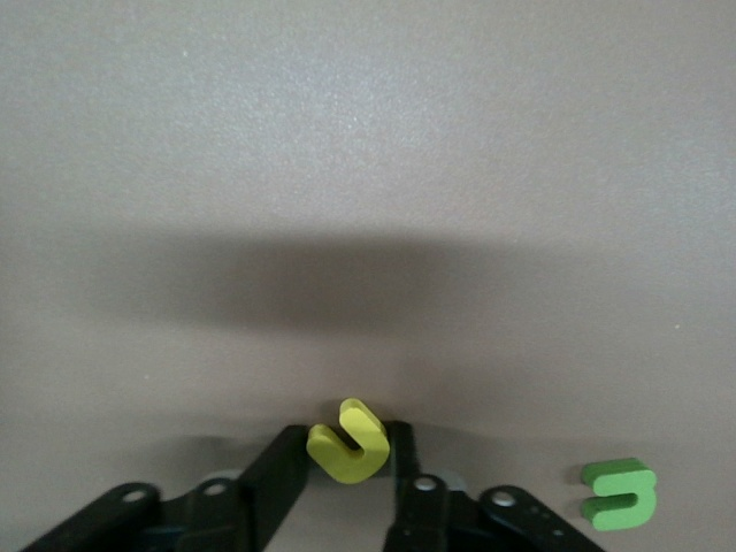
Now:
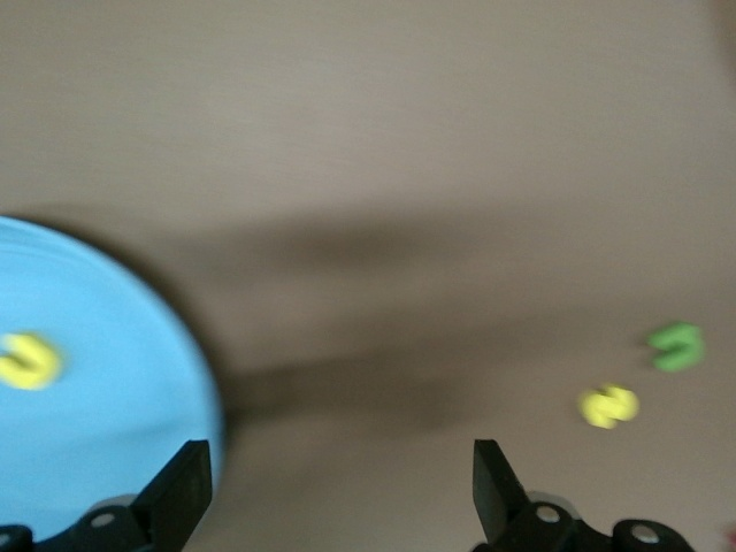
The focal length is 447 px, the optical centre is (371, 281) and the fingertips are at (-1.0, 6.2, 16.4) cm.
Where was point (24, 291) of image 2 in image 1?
out of view
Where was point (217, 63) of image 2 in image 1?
out of view
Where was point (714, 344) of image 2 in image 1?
[666, 505]
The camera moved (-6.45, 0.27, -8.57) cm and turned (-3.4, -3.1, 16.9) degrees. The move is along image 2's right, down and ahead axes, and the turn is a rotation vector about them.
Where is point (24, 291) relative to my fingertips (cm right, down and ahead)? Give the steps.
In image 1: out of view, so can't triangulate
Depth: about 20.2 cm
Right of the camera: about -15.9 cm
Down from the camera: about 0.5 cm
Offset = (right, down, depth) - fingertips = (-15.9, 0.5, 20.2) - (-1.0, 6.2, 16.4) = (-14.9, -5.7, 3.8) cm
Between the fingers? no
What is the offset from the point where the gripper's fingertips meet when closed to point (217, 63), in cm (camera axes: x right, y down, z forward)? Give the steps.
In image 1: out of view, so can't triangulate
Depth: about 19.5 cm
Right of the camera = (x - centre x) * depth / focal length = (217 - 371) * 19.5 / 447 = -6.7 cm
Down from the camera = (y - centre y) * depth / focal length = (63 - 281) * 19.5 / 447 = -9.5 cm
Offset = (right, down, depth) - fingertips = (-6.7, -9.5, 19.5) - (-1.0, 6.2, 16.4) = (-5.7, -15.7, 3.1) cm
Between the fingers? no
